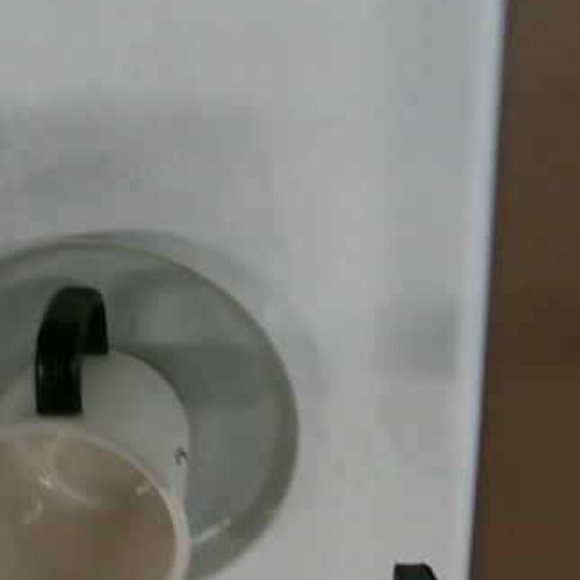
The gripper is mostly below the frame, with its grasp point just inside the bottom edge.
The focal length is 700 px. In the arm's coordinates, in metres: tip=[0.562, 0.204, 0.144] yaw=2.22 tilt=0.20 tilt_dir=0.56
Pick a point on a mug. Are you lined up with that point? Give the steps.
Mug: pixel (56, 501)
Going straight down, the gripper lands at: (212, 358)
Error right in the image ≈ -0.073 m
Error up in the image ≈ -0.069 m
Image right, in the arm's axes = (cos(yaw), sin(yaw)) = (cos(2.22), sin(2.22)) = (-0.605, 0.797)
Image up, in the arm's axes = (-sin(yaw), cos(yaw)) = (-0.797, -0.605)
Move = error right × image right + error up × image up = -0.073 × (-0.605, 0.797) + (-0.069) × (-0.797, -0.605) = (0.099, -0.016) m
New position = tip + move = (0.562, 0.204) + (0.099, -0.016) = (0.661, 0.188) m
Length of the move = √(0.099² + (-0.016)²) = 0.100 m
Lined up (within 0.02 m)? 0.100 ≥ 0.02, so no
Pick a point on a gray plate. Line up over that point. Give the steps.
Gray plate: pixel (168, 317)
Going straight down, the gripper lands at: (212, 358)
Error right in the image ≈ -0.018 m
Error up in the image ≈ 0.019 m
Image right, in the arm's axes = (cos(yaw), sin(yaw)) = (cos(2.22), sin(2.22)) = (-0.605, 0.797)
Image up, in the arm's axes = (-sin(yaw), cos(yaw)) = (-0.797, -0.605)
Move = error right × image right + error up × image up = -0.018 × (-0.605, 0.797) + 0.019 × (-0.797, -0.605) = (-0.004, -0.026) m
New position = tip + move = (0.562, 0.204) + (-0.004, -0.026) = (0.558, 0.178) m
Length of the move = √((-0.004)² + (-0.026)²) = 0.026 m
Lined up already (within 0.02 m)? 0.026 ≥ 0.02, so no
